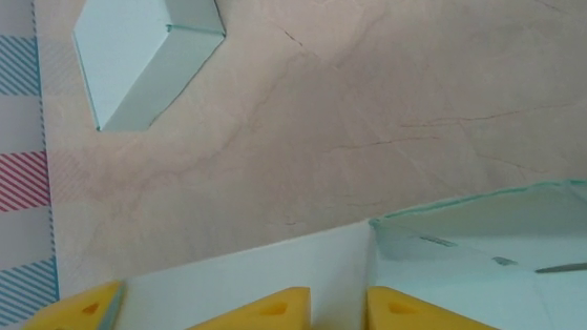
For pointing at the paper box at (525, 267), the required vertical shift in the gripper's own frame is down.
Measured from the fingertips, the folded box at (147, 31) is 251 millimeters away.
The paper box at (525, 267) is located 95 millimeters from the end effector's fingertips.
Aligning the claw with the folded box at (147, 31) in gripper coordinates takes 126 millimeters to the left and 24 millimeters up.
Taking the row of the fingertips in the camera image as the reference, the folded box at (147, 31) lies above it.
